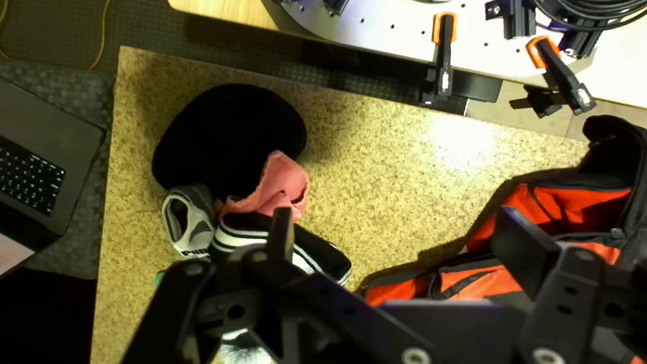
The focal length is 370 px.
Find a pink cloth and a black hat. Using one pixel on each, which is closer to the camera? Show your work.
Pink cloth: at (284, 185), depth ≈ 50.0 cm
Black hat: at (239, 123), depth ≈ 45.0 cm
Compare the depths: 45.0 < 50.0
Answer: black hat
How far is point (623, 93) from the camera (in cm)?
45.6
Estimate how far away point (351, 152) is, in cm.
51.2
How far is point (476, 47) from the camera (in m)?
0.47
